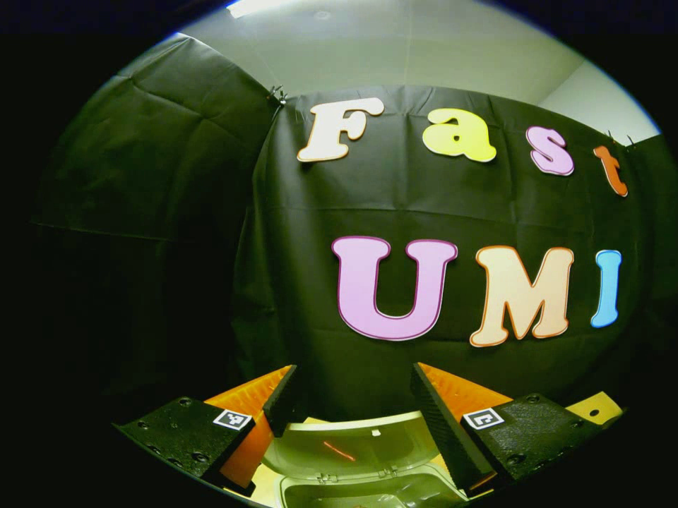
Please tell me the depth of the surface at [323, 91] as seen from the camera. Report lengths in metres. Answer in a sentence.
Seen from the camera, the surface at [323, 91] lies at a depth of 0.662 meters.
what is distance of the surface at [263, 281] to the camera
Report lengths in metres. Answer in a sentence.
The depth of the surface at [263, 281] is 0.655 meters.
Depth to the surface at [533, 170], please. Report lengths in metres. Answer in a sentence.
The depth of the surface at [533, 170] is 0.422 meters.
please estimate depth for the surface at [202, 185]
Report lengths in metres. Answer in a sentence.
The surface at [202, 185] appears at a camera distance of 0.487 meters.
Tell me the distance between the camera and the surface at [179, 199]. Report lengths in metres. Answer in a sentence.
The estimated depth of the surface at [179, 199] from the camera is 0.425 meters.
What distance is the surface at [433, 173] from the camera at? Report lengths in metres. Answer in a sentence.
The surface at [433, 173] is at a depth of 0.519 meters.
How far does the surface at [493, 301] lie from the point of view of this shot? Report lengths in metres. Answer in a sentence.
The distance between the lens and the surface at [493, 301] is 0.442 meters.
